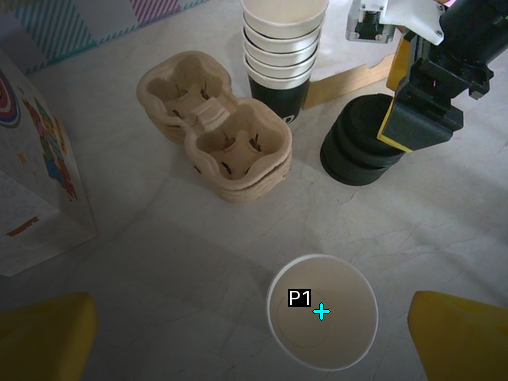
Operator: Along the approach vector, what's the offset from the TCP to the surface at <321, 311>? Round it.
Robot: 7 inches.
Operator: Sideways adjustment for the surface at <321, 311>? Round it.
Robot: 3 inches to the right.
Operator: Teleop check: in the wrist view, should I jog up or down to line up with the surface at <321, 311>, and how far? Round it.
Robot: 8 inches down.
